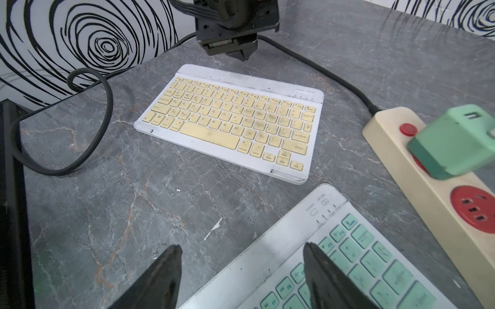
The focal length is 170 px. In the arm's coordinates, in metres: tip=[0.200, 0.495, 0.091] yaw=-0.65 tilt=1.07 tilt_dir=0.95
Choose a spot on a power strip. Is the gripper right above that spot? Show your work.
Power strip: pixel (439, 192)
Going straight down, the gripper lands at: (246, 264)
Error right in the picture ≈ 0.170 m
Error up in the picture ≈ 0.050 m
Picture right, in the arm's axes = (cos(yaw), sin(yaw)) = (cos(-0.65), sin(-0.65)) = (0.796, -0.605)
Picture up, in the arm's axes = (-sin(yaw), cos(yaw)) = (0.605, 0.796)
Move = error right × picture right + error up × picture up = 0.170 × (0.796, -0.605) + 0.050 × (0.605, 0.796) = (0.166, -0.063) m
New position = tip + move = (0.200, 0.495) + (0.166, -0.063) = (0.366, 0.432) m
Distance to move = √(0.166² + (-0.063)²) = 0.178 m
Lined up (within 0.02 m)? 0.178 ≥ 0.02, so no
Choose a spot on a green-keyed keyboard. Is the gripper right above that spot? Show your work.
Green-keyed keyboard: pixel (348, 257)
Going straight down, the gripper lands at: (246, 264)
Error right in the picture ≈ 0.089 m
Error up in the picture ≈ 0.006 m
Picture right, in the arm's axes = (cos(yaw), sin(yaw)) = (cos(-0.65), sin(-0.65)) = (0.796, -0.605)
Picture up, in the arm's axes = (-sin(yaw), cos(yaw)) = (0.605, 0.796)
Move = error right × picture right + error up × picture up = 0.089 × (0.796, -0.605) + 0.006 × (0.605, 0.796) = (0.074, -0.049) m
New position = tip + move = (0.200, 0.495) + (0.074, -0.049) = (0.274, 0.446) m
Distance to move = √(0.074² + (-0.049)²) = 0.089 m
Lined up (within 0.02 m)? 0.089 ≥ 0.02, so no
